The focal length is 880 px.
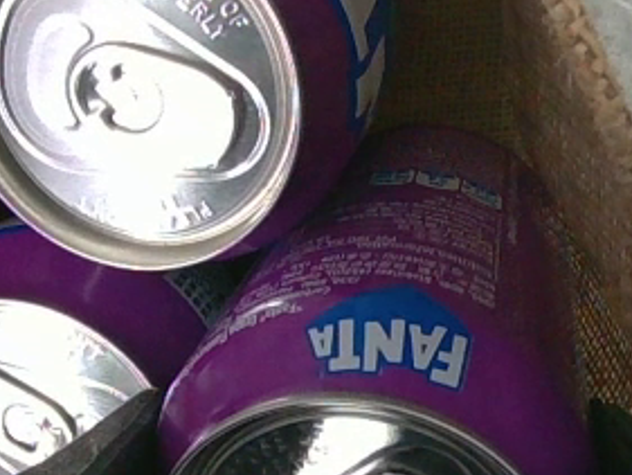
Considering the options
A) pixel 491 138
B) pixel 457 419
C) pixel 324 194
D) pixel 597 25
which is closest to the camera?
pixel 457 419

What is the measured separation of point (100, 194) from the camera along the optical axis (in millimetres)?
138

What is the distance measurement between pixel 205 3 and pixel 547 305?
0.064 meters

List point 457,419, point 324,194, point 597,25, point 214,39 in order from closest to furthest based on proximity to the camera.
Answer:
point 457,419 < point 214,39 < point 324,194 < point 597,25

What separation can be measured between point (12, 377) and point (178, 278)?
33 millimetres

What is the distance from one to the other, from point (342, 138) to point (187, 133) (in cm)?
2.4

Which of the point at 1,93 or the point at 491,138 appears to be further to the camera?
the point at 491,138

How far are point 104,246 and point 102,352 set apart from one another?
0.019 metres

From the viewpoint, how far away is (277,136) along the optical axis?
129 millimetres

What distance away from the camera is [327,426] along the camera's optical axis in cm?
10.4

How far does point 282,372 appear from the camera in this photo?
0.350ft

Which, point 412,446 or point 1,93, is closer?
point 412,446

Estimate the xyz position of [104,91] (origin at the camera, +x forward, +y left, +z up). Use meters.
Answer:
(0.131, 0.030, 0.021)

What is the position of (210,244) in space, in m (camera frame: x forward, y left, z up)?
(0.138, 0.016, -0.001)

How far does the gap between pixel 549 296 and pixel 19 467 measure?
3.96 inches

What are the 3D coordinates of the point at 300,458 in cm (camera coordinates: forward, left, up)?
(10.7, 0.2, -2.7)

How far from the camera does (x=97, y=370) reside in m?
0.150

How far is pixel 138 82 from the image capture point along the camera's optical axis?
0.424ft

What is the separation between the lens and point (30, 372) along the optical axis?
6.02 inches

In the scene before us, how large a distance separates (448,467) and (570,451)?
0.70 inches

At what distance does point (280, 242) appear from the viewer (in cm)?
14.4

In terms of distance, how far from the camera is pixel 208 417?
0.110 metres

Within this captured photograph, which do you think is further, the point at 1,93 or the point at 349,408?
the point at 1,93
